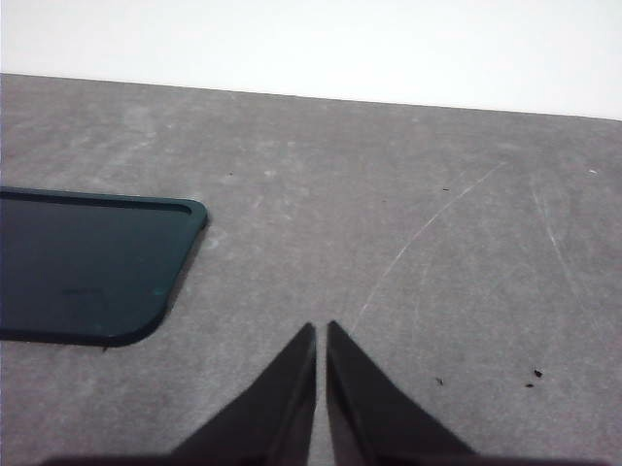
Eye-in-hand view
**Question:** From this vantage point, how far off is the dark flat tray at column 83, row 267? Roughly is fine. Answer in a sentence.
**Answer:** From the viewpoint of this photo, the dark flat tray at column 83, row 267 is 31 centimetres away.

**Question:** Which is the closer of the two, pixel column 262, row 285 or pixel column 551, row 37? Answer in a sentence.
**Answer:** For pixel column 262, row 285 versus pixel column 551, row 37, closer to the camera is pixel column 262, row 285.

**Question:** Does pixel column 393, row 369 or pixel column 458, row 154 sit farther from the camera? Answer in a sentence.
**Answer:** As for pixel column 393, row 369 and pixel column 458, row 154, the farther away is pixel column 458, row 154.

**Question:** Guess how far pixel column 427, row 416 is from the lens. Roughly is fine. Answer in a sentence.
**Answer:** The distance from the camera to pixel column 427, row 416 comes out to 8 centimetres.

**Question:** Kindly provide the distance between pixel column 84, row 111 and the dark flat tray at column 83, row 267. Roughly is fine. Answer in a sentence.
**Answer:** As the crow flies, pixel column 84, row 111 to the dark flat tray at column 83, row 267 is 34 centimetres.

